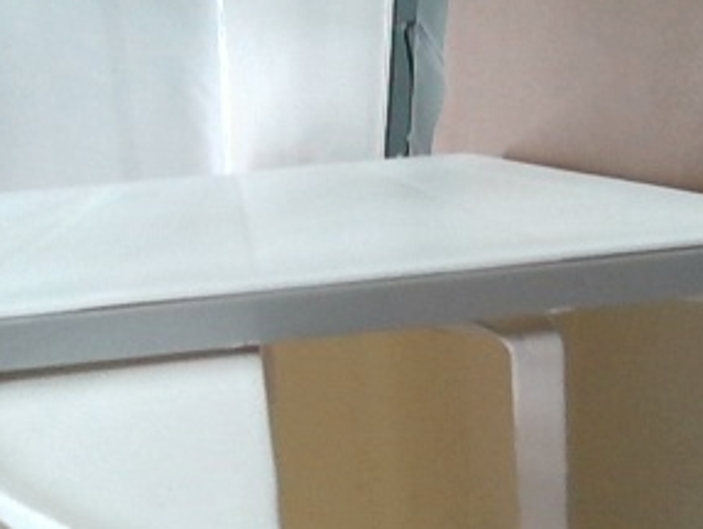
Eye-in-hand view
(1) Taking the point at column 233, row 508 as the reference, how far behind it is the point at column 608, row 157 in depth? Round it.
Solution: The point at column 608, row 157 is 26 centimetres farther back.
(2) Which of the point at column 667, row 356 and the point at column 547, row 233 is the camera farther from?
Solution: Farther: the point at column 667, row 356
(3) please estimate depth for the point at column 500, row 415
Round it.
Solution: The camera is 24 centimetres from the point at column 500, row 415.
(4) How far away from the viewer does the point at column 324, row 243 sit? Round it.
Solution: The point at column 324, row 243 sits about 24 centimetres away.
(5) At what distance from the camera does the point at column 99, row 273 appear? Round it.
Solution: About 22 centimetres.
